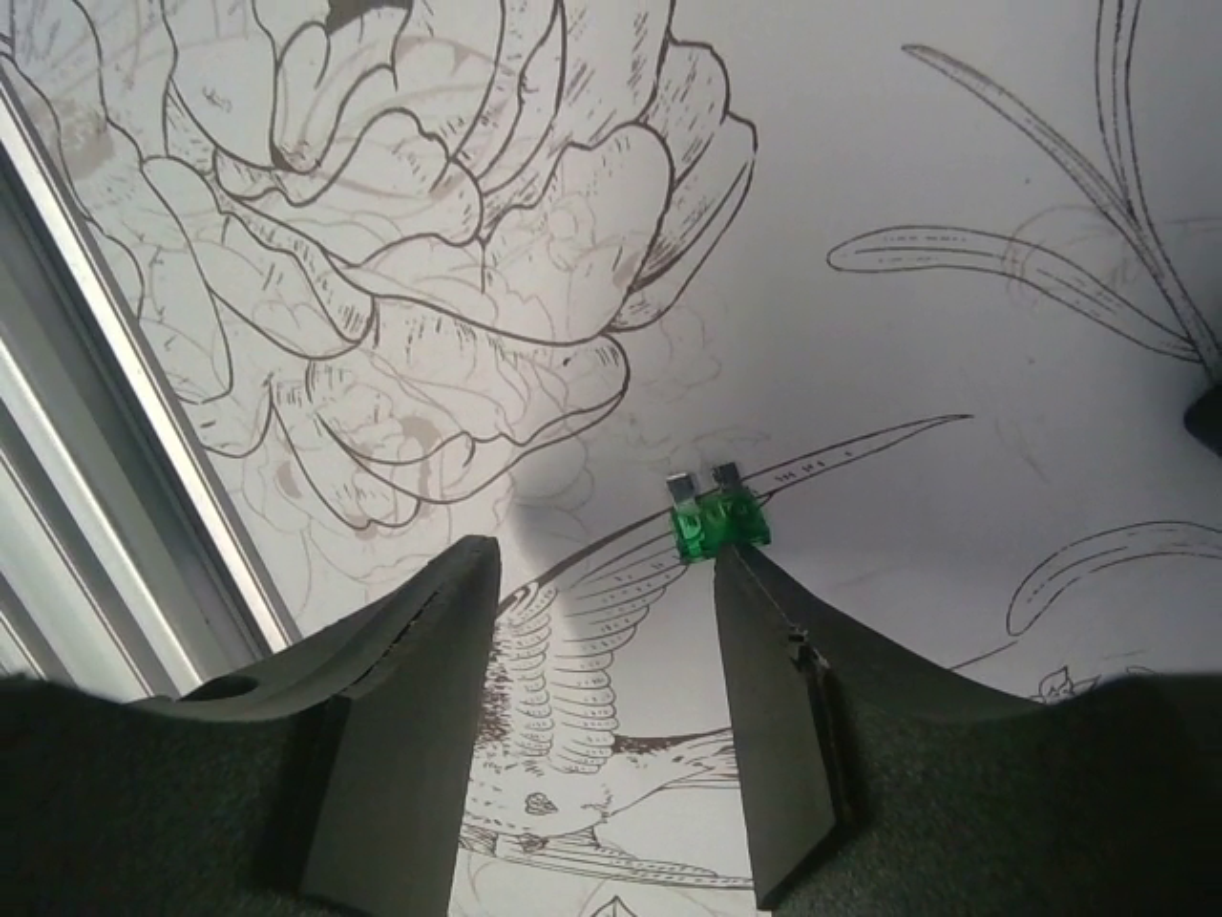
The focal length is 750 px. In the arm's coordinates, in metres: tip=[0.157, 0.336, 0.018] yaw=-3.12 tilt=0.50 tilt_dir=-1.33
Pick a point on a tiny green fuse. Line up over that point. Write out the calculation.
Tiny green fuse: at (722, 516)
Going straight down, the gripper lands at: (597, 526)
Gap right in the image ≈ 0.026 m
Gap up in the image ≈ 0.006 m
Image right, in the arm's axes = (cos(yaw), sin(yaw)) = (cos(-3.12), sin(-3.12)) = (-1.000, -0.022)
Image up, in the arm's axes = (-sin(yaw), cos(yaw)) = (0.022, -1.000)
Move = gap right · image right + gap up · image up = 0.026 · (-1.000, -0.022) + 0.006 · (0.022, -1.000) = (-0.026, -0.007) m
Target = tip + move = (0.157, 0.336) + (-0.026, -0.007) = (0.131, 0.329) m
Distance to move = √((-0.026)² + (-0.007)²) = 0.027 m
Already lined up (within 0.02 m)? 0.027 ≥ 0.02, so no
